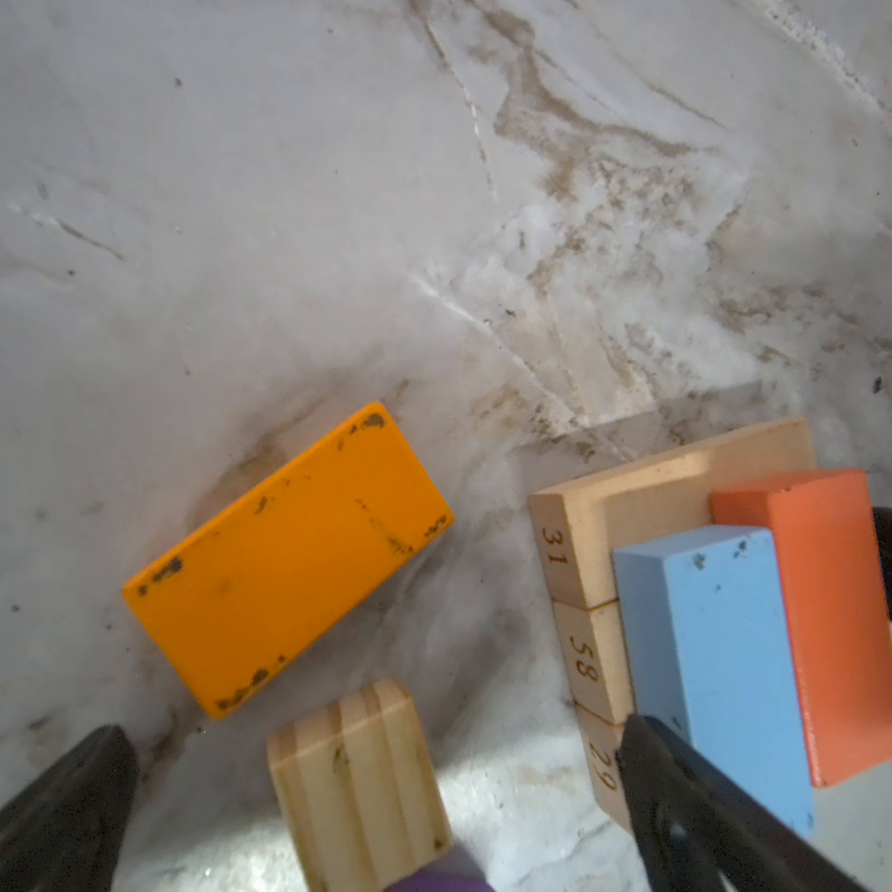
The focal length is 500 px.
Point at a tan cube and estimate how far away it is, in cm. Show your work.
Location: (359, 789)
Opposite edges: (285, 818), (433, 768)
Span in the image = sqrt((433 - 285)**2 + (818 - 768)**2) = 156 px
True span ~ 2.9 cm
Distance = focal length * true span / span in the image = 500 * 2.9 / 156 = 9.3 cm
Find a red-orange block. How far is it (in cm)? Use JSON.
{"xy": [829, 618], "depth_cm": 10.9}
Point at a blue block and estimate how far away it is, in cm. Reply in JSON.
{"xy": [714, 656], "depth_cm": 10.1}
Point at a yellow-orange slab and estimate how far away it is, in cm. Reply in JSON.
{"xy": [288, 556], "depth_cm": 9.5}
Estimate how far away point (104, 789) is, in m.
0.085
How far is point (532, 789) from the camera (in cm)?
12.1
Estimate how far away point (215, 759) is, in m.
0.103
